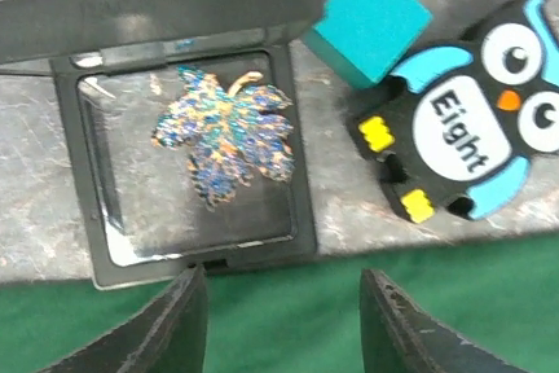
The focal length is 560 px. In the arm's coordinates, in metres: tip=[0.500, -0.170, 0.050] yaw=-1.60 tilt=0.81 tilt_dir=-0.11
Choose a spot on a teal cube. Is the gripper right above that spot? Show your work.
Teal cube: pixel (375, 21)
Where the gripper would land: (276, 265)
Error right in the picture ≈ 0.026 m
Error up in the picture ≈ 0.070 m
Picture right, in the arm's axes = (cos(yaw), sin(yaw)) = (cos(-1.60), sin(-1.60)) = (-0.029, -1.000)
Picture up, in the arm's axes = (-sin(yaw), cos(yaw)) = (1.000, -0.029)
Move = error right * picture right + error up * picture up = 0.026 * (-0.029, -1.000) + 0.070 * (1.000, -0.029) = (0.069, -0.028) m
Target = tip + move = (0.500, -0.170) + (0.069, -0.028) = (0.569, -0.198) m
Distance to move = sqrt(0.069^2 + (-0.028)^2) = 0.074 m
Lined up (within 0.02 m)? 0.074 >= 0.02, so no
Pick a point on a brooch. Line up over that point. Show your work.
Brooch: pixel (219, 121)
Where the gripper would land: (276, 265)
Error right in the picture ≈ -0.017 m
Error up in the picture ≈ 0.046 m
Picture right, in the arm's axes = (cos(yaw), sin(yaw)) = (cos(-1.60), sin(-1.60)) = (-0.029, -1.000)
Picture up, in the arm's axes = (-sin(yaw), cos(yaw)) = (1.000, -0.029)
Move = error right * picture right + error up * picture up = -0.017 * (-0.029, -1.000) + 0.046 * (1.000, -0.029) = (0.046, 0.016) m
Target = tip + move = (0.500, -0.170) + (0.046, 0.016) = (0.546, -0.154) m
Distance to move = sqrt(0.046^2 + 0.016^2) = 0.049 m
Lined up already (within 0.02 m)? 0.049 >= 0.02, so no
